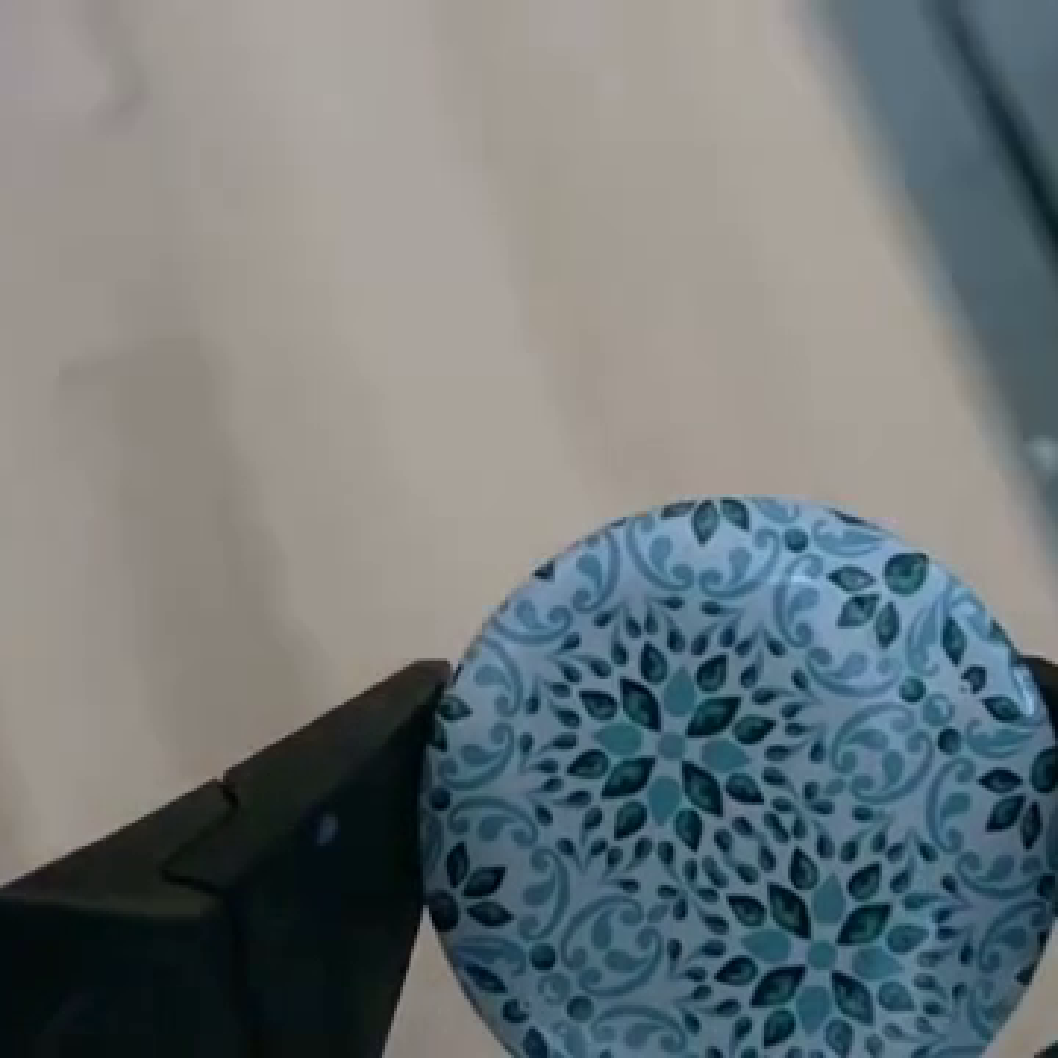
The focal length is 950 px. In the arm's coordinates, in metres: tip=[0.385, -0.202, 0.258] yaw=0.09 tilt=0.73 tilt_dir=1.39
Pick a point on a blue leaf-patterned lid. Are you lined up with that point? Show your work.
Blue leaf-patterned lid: at (742, 780)
Spot straight below the gripper: (721, 699)
Offset right in the picture ≈ -0.006 m, ignoring height (the point only appears right of the landing spot because of the viewpoint)
Offset up in the picture ≈ -0.012 m
Picture right, in the arm's axes = (cos(yaw), sin(yaw)) = (cos(0.09), sin(0.09)) = (0.996, 0.090)
Picture up, in the arm's axes = (-sin(yaw), cos(yaw)) = (-0.090, 0.996)
Move = offset right · picture right + offset up · picture up = -0.006 · (0.996, 0.090) + (-0.012) · (-0.090, 0.996) = (-0.005, -0.012) m
New position = tip + move = (0.385, -0.202) + (-0.005, -0.012) = (0.380, -0.214) m
Distance to move = √((-0.005)² + (-0.012)²) = 0.013 m
Lined up (within 0.02 m)? 0.013 < 0.02, so yes
